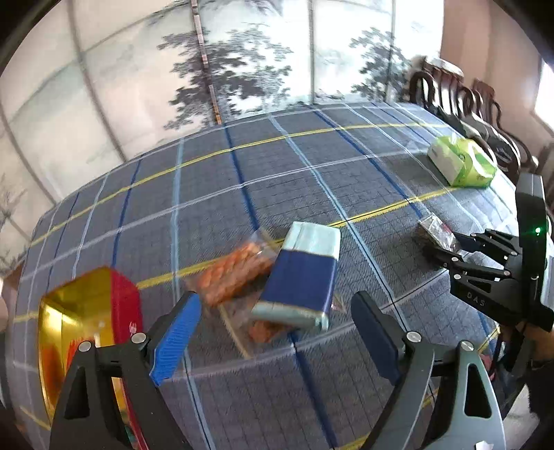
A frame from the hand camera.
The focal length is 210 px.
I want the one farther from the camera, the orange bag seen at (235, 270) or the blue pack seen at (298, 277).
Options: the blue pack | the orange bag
the orange bag
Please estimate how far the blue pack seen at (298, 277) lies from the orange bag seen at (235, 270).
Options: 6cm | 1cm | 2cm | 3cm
6cm
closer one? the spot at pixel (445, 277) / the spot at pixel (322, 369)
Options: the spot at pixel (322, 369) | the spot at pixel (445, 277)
the spot at pixel (322, 369)
